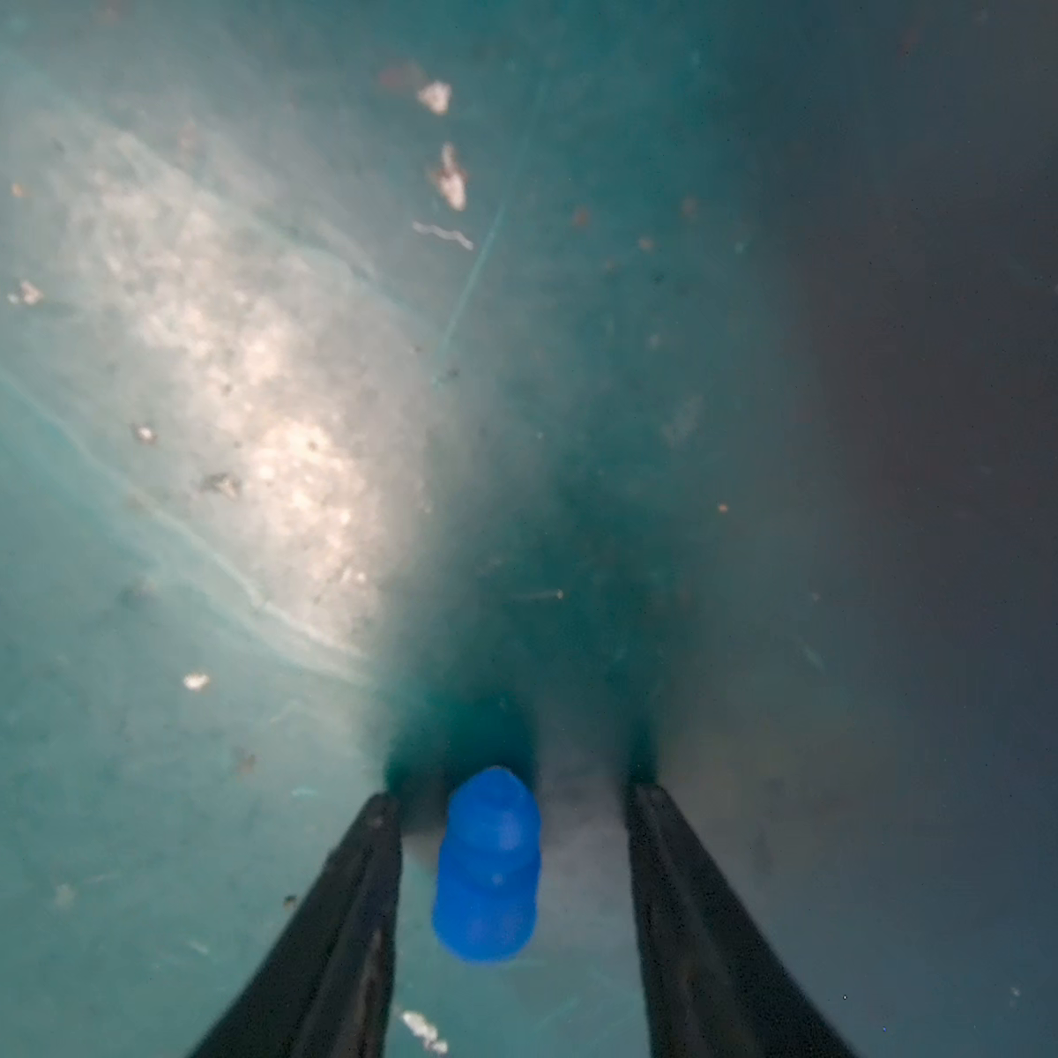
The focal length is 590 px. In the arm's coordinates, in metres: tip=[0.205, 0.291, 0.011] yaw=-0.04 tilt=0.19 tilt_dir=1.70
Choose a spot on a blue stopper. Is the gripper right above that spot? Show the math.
Blue stopper: at (493, 850)
Going straight down, the gripper lands at: (506, 833)
Gap right in the image ≈ -0.002 m
Gap up in the image ≈ 0.006 m, after correcting for the viewing angle (in raw pixels, the point is below the landing spot)
Image right, in the arm's axes = (cos(yaw), sin(yaw)) = (cos(-0.04), sin(-0.04)) = (0.999, -0.040)
Image up, in the arm's axes = (-sin(yaw), cos(yaw)) = (0.040, 0.999)
Move = gap right × image right + gap up × image up = -0.002 × (0.999, -0.040) + 0.006 × (0.040, 0.999) = (-0.002, 0.006) m
New position = tip + move = (0.205, 0.291) + (-0.002, 0.006) = (0.203, 0.297) m
Distance to move = √((-0.002)² + 0.006²) = 0.006 m
Lined up (within 0.02 m)? 0.006 < 0.02, so yes
